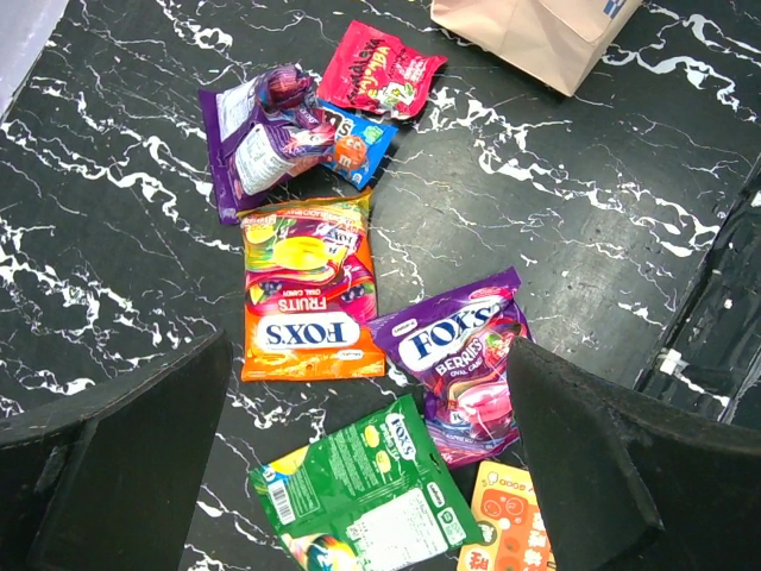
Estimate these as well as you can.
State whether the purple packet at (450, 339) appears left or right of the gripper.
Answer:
right
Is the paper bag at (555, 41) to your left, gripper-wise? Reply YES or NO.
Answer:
NO
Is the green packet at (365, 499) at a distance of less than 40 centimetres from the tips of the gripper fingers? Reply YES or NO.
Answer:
YES
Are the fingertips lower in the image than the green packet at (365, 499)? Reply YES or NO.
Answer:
NO
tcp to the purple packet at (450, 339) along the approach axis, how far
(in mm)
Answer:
131
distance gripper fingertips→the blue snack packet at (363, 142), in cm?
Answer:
32.0
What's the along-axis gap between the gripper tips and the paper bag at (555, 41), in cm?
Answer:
31.0
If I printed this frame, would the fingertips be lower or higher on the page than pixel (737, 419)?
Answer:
higher
